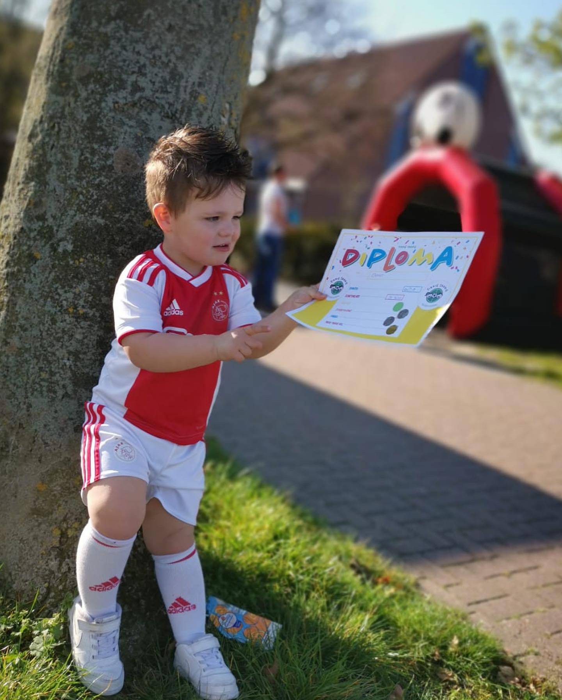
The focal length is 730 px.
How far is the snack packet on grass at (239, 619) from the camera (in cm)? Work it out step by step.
Edge pixels: (206, 612), (275, 640)
True size ≈ 26.6 cm
Size in pixels = √((275 - 206)² + (640 - 612)²) = 74 px
Depth = focal length · true size / size in pixels = 730 · 26.6 / 74 = 262.4 cm
